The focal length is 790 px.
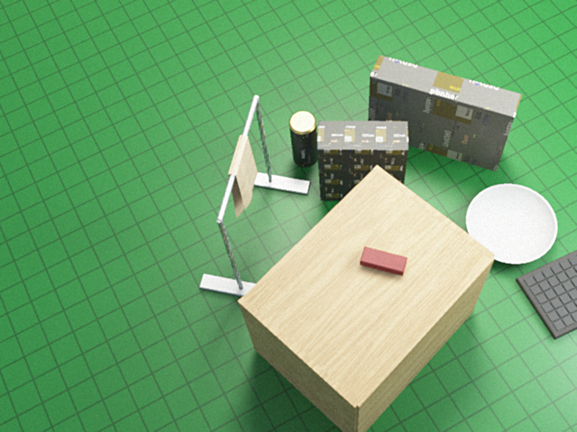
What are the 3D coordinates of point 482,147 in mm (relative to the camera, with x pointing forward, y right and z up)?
(1542, 377, 134)

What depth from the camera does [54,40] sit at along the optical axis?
72.12 inches

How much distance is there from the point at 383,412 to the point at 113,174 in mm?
735

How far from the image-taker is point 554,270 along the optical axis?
147.8 cm

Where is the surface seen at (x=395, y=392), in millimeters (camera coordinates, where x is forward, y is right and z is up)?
(1360, 183, -303)

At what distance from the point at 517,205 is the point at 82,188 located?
881mm

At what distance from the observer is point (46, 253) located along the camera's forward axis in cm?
158.4

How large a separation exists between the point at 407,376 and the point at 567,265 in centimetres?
39.2

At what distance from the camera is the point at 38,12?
1.875m

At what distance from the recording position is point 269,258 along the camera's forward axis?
154.6cm

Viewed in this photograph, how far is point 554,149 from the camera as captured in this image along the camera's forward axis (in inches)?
63.52

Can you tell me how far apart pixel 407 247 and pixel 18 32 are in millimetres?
1113

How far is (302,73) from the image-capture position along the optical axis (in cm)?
174.3

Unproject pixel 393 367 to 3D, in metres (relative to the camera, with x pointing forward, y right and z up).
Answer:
(1.180, 0.156, -0.226)

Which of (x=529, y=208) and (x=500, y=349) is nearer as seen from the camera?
(x=500, y=349)

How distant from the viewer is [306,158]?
159.8cm

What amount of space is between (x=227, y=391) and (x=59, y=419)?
307mm

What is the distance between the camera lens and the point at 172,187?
1.633 m

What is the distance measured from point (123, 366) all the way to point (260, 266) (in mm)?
317

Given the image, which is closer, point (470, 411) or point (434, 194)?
point (470, 411)

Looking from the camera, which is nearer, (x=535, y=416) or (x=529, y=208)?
(x=535, y=416)
